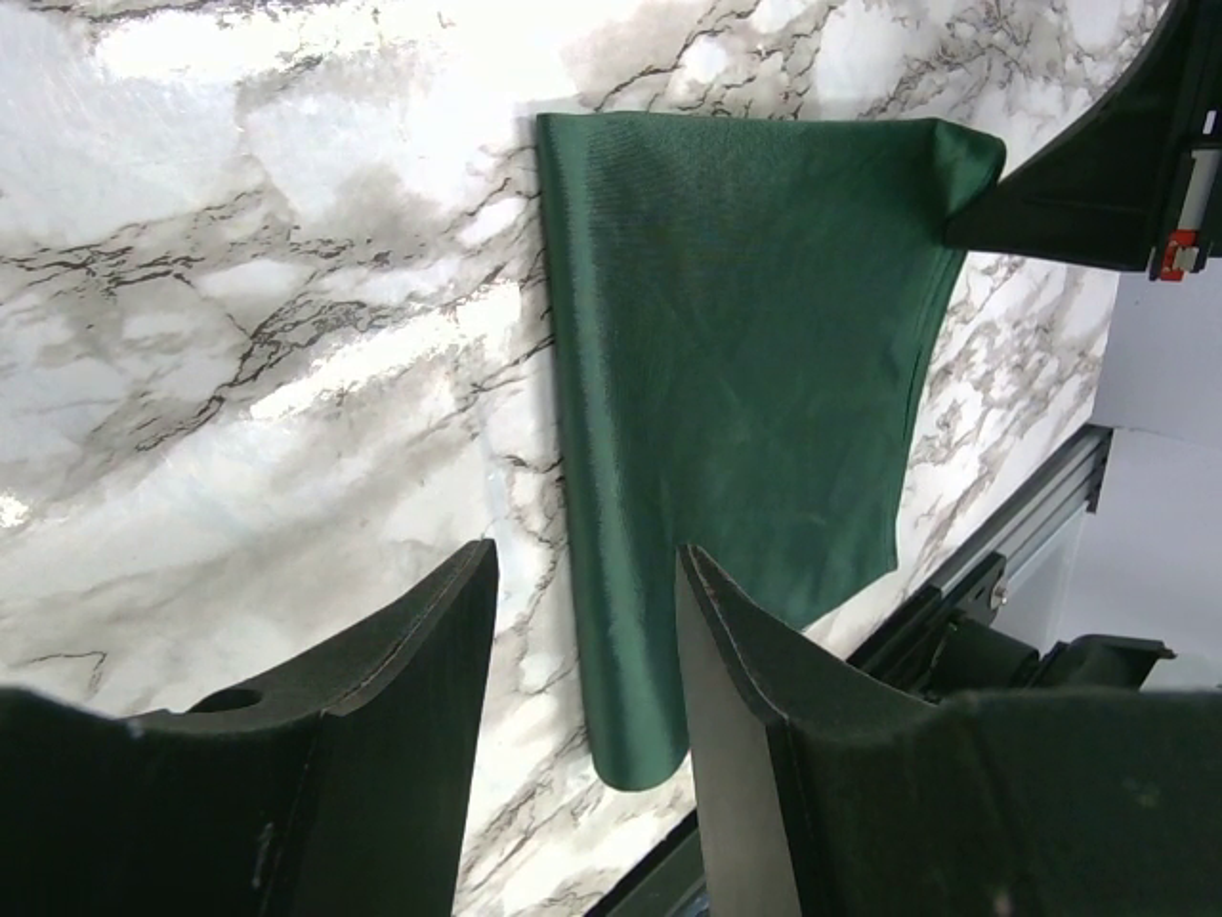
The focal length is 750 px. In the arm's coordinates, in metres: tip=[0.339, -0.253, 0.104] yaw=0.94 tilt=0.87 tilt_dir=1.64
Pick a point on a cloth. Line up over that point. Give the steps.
Cloth: at (753, 272)
Where the gripper would land: (384, 453)
Error right in the image ≈ 0.146 m
Error up in the image ≈ 0.039 m
Image right, in the arm's axes = (cos(yaw), sin(yaw)) = (cos(0.94), sin(0.94)) = (0.590, 0.808)
Image up, in the arm's axes = (-sin(yaw), cos(yaw)) = (-0.808, 0.590)
Move = error right × image right + error up × image up = 0.146 × (0.590, 0.808) + 0.039 × (-0.808, 0.590) = (0.055, 0.141) m
Goal = tip + move = (0.339, -0.253) + (0.055, 0.141) = (0.394, -0.112) m
Length of the move = √(0.055² + 0.141²) = 0.151 m
Lined up already (within 0.02 m)? 0.151 ≥ 0.02, so no
